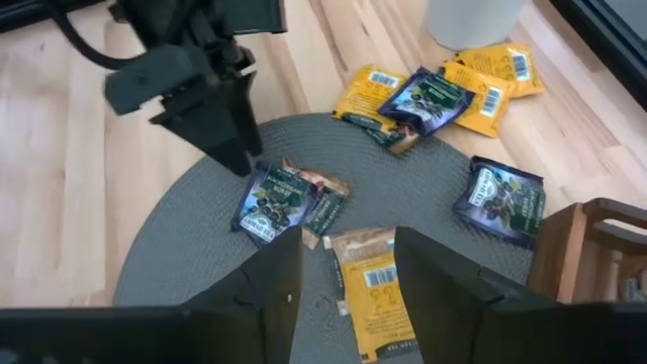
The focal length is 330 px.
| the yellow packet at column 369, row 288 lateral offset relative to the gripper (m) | right 0.028 |
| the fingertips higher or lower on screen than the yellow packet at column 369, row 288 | higher |
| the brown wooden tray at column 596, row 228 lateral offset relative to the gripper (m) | right 0.187 |
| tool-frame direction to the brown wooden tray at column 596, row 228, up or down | down |
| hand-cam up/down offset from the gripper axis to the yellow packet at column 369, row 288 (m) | down 0.112 |
